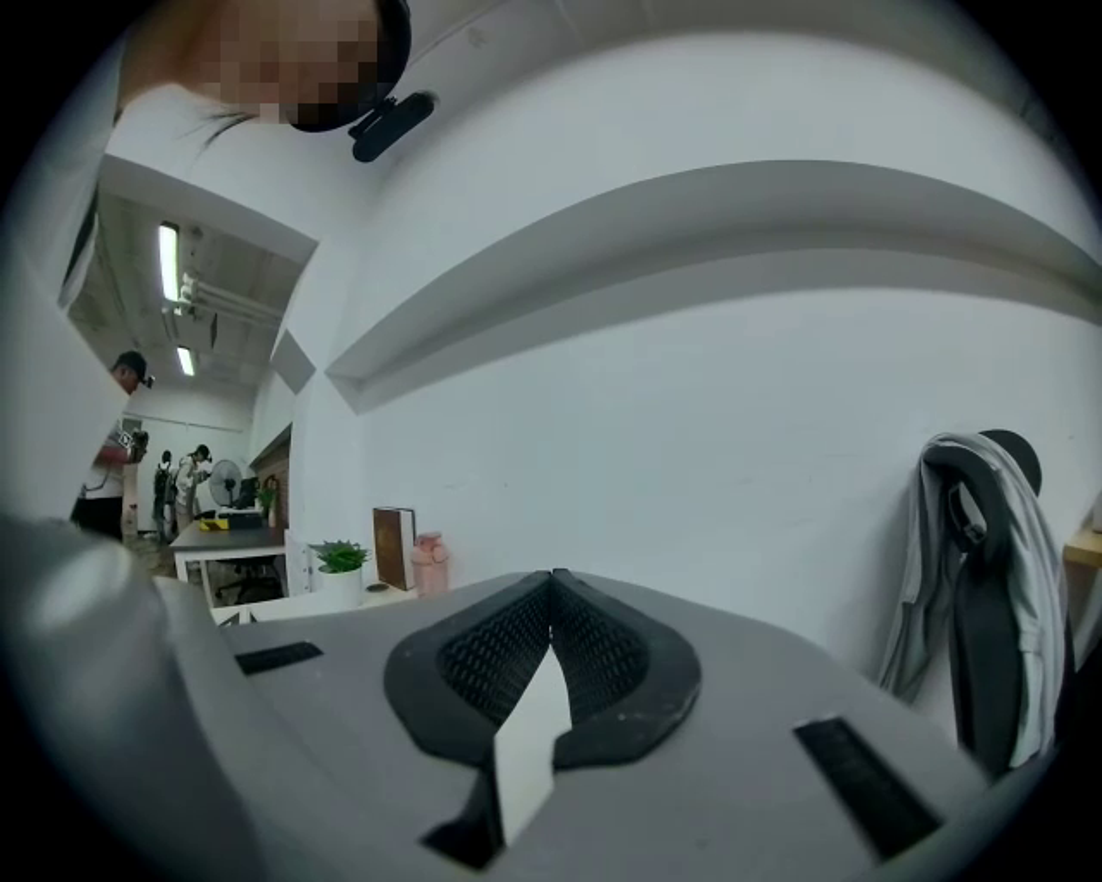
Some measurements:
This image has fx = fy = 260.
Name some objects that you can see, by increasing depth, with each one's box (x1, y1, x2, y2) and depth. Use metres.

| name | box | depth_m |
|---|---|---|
| green potted plant | [312, 541, 370, 608] | 0.461 |
| pink vase | [412, 532, 449, 598] | 0.490 |
| brown wooden book | [374, 508, 415, 591] | 0.625 |

